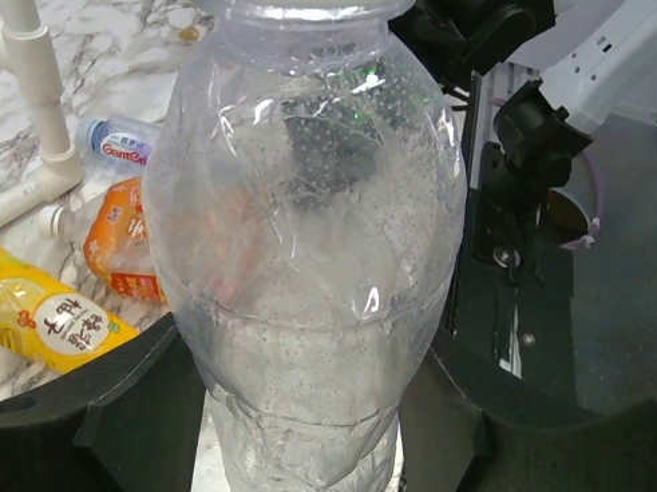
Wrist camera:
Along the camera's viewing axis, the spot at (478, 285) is 55.1 centimetres out.
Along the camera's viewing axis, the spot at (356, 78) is 7.7 centimetres out.
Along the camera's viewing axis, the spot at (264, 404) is 9.1 centimetres out.
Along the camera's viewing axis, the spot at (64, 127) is 48.5 centimetres out.
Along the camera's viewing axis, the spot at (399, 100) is 8.0 centimetres out.
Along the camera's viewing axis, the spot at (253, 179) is 7.7 centimetres out.
